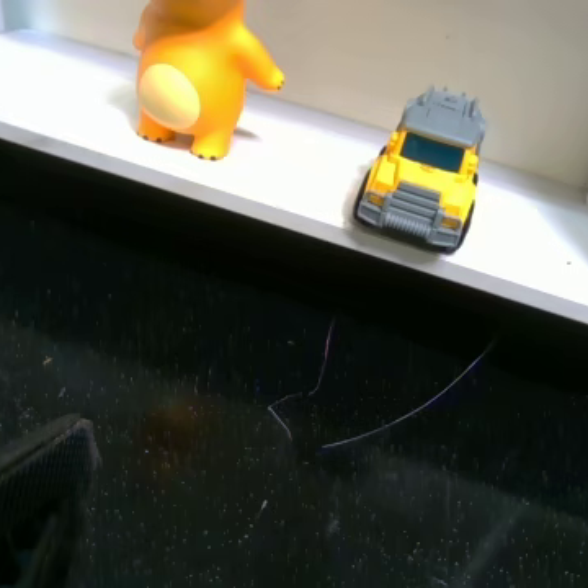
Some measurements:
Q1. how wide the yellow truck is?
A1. 2.0 inches.

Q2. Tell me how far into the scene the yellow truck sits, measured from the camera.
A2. 10.5 inches.

